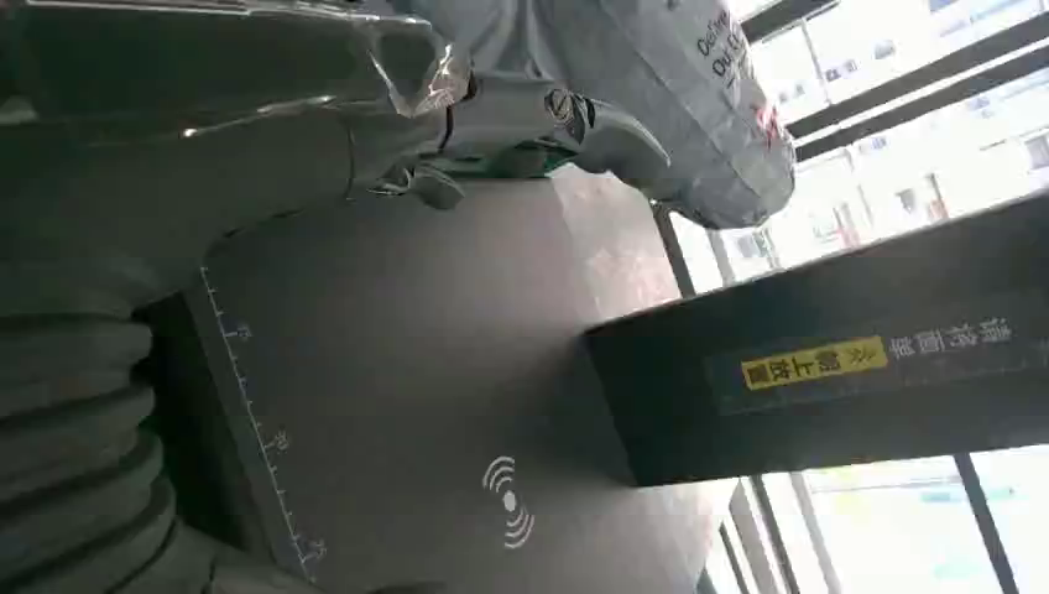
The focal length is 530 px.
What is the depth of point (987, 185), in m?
2.26
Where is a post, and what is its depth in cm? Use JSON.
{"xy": [841, 359], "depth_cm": 34.3}
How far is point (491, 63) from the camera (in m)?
0.23
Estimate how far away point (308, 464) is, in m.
0.22
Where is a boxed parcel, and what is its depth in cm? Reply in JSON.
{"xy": [693, 99], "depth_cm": 20.4}
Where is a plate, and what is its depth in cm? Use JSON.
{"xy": [433, 373], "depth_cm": 30.6}
